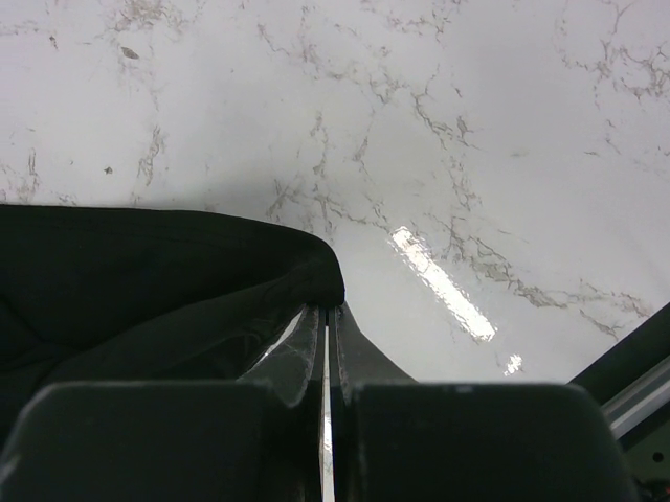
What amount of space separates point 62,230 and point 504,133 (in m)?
0.303

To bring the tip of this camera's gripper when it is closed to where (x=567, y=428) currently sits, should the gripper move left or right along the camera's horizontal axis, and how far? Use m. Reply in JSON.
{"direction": "right", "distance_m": 0.020}

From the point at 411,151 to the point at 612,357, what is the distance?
0.187m

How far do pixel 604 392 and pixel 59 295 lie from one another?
374 millimetres

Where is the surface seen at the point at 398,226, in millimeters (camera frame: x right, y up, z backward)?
(43, 17, -268)

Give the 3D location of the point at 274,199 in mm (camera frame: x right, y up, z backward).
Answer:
(-39, 35, -272)

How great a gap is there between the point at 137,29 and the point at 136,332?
203 mm

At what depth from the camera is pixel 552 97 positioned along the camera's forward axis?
10.12 inches

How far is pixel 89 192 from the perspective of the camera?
282mm

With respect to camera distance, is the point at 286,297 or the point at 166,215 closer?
the point at 286,297

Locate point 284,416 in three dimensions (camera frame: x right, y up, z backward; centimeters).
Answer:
(-0.5, -1.7, -4.2)

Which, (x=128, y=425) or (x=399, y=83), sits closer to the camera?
(x=128, y=425)

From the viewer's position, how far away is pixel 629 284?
25.9 centimetres

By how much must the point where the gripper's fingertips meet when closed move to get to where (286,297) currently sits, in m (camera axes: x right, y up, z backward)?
(-0.026, -0.007, -0.100)

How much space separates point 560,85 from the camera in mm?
257

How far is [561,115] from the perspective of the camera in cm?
25.7

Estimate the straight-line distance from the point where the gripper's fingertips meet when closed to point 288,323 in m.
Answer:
0.115

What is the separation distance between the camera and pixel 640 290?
25.8 cm

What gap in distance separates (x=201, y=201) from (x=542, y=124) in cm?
22.8

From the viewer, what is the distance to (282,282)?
247 millimetres

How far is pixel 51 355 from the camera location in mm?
278

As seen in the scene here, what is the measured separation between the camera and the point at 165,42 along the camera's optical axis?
0.897ft

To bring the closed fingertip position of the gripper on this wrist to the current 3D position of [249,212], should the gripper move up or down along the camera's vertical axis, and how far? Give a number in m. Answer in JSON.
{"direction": "up", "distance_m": 0.047}

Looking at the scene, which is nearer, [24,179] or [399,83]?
[399,83]

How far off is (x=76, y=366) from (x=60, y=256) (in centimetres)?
7.6

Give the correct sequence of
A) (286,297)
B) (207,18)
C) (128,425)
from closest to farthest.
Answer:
1. (128,425)
2. (286,297)
3. (207,18)

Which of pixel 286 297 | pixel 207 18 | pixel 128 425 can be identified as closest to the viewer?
pixel 128 425
